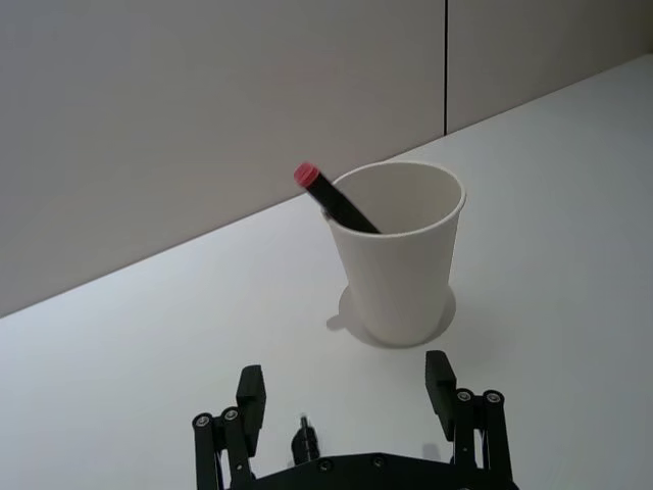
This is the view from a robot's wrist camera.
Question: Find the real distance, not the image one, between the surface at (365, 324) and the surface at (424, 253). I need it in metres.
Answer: 0.10 m

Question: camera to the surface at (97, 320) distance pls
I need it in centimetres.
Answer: 36 cm

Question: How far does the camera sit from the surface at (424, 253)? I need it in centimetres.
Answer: 22 cm

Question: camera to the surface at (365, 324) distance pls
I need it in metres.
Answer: 0.30 m

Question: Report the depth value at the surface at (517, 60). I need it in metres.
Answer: 0.55 m

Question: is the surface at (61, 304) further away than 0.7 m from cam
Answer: no

